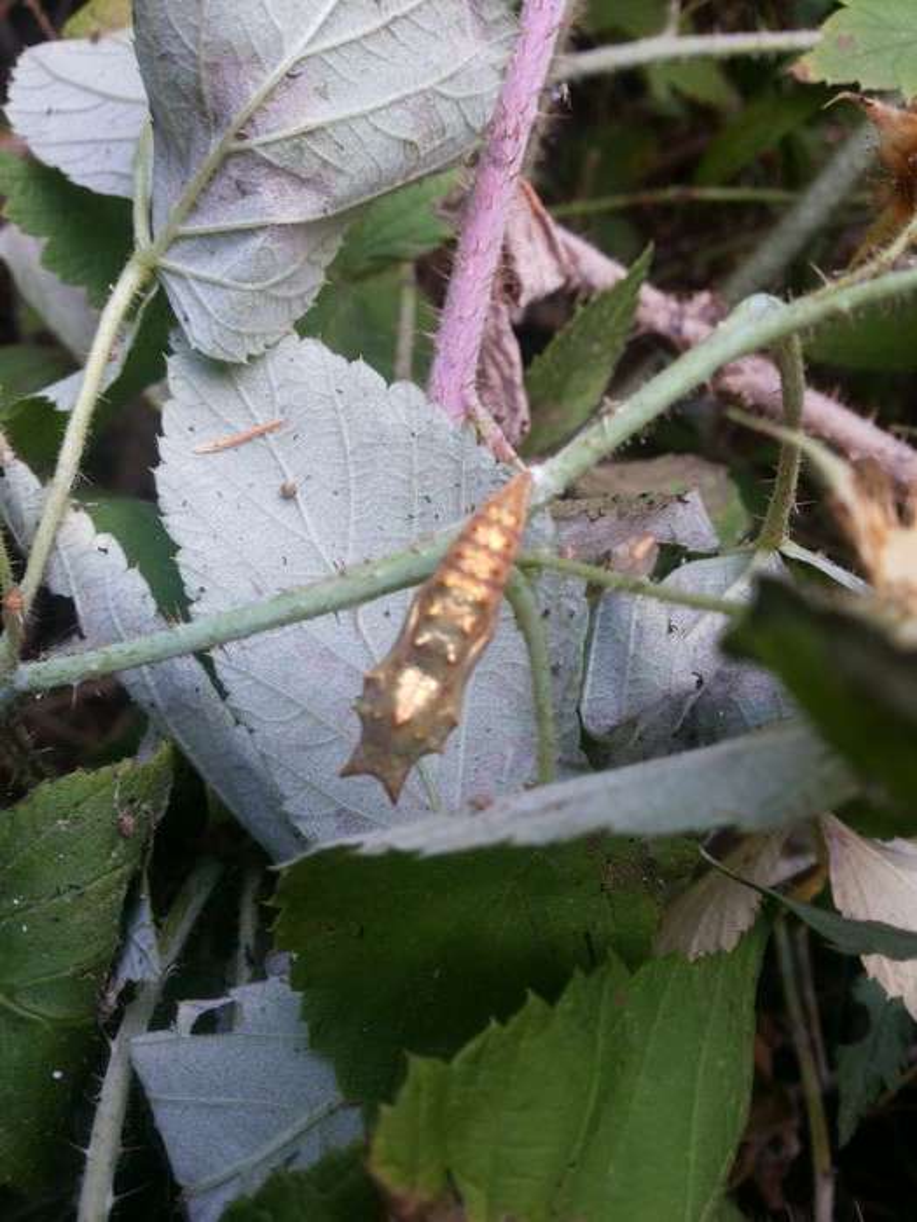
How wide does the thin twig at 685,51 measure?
0.2 centimeters
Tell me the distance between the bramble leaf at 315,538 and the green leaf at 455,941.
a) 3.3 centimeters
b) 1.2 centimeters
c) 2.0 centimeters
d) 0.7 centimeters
a
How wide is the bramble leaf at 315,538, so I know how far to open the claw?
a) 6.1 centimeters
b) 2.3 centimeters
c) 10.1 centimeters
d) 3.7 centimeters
d
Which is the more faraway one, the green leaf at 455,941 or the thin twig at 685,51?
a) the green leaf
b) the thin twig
b
